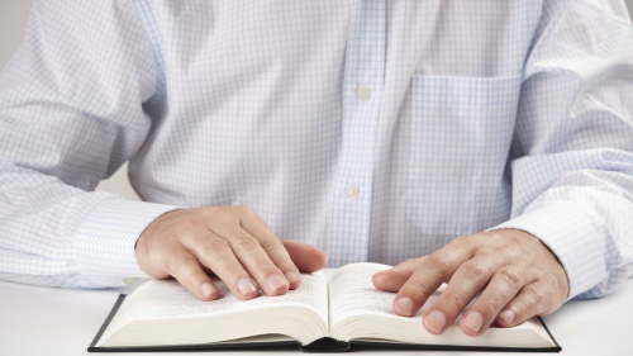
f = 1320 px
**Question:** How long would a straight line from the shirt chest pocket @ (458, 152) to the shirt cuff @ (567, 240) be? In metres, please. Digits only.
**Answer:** 0.221

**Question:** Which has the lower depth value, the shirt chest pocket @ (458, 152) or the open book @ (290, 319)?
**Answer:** open book

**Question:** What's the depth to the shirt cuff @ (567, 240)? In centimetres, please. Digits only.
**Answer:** 94.5

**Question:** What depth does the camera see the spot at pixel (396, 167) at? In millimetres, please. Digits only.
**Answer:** 1140

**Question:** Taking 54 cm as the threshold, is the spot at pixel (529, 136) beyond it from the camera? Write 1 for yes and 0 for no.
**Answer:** 1

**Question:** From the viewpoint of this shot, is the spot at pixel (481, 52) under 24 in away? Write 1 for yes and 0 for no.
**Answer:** 0

